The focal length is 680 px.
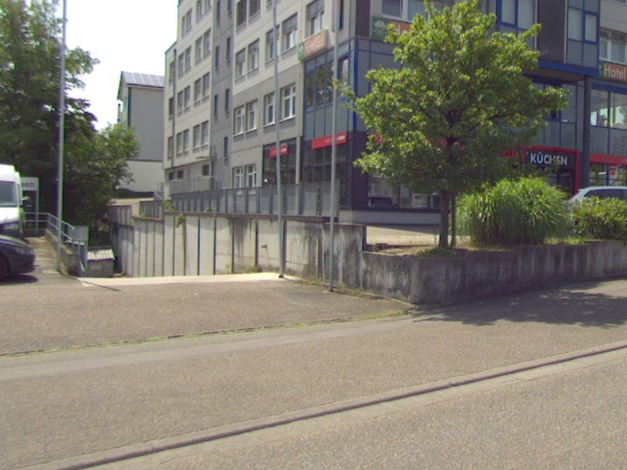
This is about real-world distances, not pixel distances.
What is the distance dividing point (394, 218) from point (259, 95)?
14.0m

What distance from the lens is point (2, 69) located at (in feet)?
160

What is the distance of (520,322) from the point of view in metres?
9.17

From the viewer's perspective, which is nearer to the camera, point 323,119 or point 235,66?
point 323,119

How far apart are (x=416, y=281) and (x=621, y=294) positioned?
145 inches

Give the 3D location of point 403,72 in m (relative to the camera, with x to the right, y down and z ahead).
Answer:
(1.56, -2.72, 11.67)

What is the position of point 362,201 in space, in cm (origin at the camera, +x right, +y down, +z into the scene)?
(203, -133, 2775)

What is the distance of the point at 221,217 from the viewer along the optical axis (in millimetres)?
23653

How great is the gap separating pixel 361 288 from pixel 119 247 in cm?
3656

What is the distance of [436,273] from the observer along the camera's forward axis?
1178 cm

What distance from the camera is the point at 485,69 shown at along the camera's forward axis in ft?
38.0

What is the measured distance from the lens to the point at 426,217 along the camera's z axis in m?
29.0

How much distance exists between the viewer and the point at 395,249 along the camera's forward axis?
1305 centimetres

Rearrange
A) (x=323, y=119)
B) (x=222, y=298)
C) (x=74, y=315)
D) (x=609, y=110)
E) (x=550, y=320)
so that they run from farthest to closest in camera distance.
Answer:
1. (x=609, y=110)
2. (x=323, y=119)
3. (x=222, y=298)
4. (x=74, y=315)
5. (x=550, y=320)

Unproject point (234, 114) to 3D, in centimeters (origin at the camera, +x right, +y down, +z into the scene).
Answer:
(-479, -725, 4367)

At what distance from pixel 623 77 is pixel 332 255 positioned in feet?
85.1

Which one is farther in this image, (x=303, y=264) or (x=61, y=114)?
(x=61, y=114)

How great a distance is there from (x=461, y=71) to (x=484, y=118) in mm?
1909

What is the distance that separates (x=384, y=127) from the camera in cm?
1207

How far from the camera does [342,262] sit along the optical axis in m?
14.6

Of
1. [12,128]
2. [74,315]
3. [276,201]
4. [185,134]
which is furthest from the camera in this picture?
[185,134]

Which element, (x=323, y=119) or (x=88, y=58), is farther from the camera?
(x=88, y=58)

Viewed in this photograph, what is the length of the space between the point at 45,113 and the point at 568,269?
1866 inches
